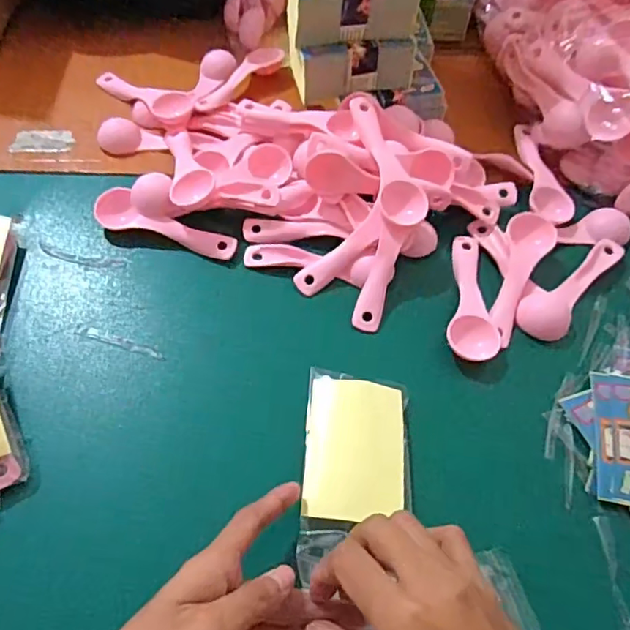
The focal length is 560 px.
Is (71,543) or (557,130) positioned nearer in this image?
(71,543)

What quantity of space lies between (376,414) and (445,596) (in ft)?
0.49

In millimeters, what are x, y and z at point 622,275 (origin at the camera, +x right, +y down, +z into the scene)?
(238, -29, 458)

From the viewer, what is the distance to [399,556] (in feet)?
0.81

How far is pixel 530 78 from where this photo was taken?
19.83 inches

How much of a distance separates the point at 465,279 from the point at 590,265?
0.332ft

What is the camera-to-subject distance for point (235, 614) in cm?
23.3

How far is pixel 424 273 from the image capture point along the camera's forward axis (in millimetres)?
449

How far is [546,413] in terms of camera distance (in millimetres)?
388

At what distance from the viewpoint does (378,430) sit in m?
0.36

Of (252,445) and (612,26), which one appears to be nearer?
(252,445)

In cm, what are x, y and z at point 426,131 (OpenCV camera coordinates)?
(9.1, -15.1, 48.0)

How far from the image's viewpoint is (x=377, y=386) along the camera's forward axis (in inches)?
14.76

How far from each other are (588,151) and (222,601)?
46.3 cm

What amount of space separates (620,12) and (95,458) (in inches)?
20.92

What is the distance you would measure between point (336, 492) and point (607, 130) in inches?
13.91

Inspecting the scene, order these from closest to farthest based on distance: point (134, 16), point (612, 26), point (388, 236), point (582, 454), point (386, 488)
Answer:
point (386, 488)
point (582, 454)
point (388, 236)
point (612, 26)
point (134, 16)

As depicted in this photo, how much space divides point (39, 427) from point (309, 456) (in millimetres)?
174

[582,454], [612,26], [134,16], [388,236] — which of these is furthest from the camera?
[134,16]

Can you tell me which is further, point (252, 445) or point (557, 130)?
point (557, 130)

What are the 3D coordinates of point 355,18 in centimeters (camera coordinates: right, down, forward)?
(2.9, -22.4, 44.3)

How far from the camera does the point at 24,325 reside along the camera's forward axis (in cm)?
37.7

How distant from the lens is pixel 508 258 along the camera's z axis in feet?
1.44
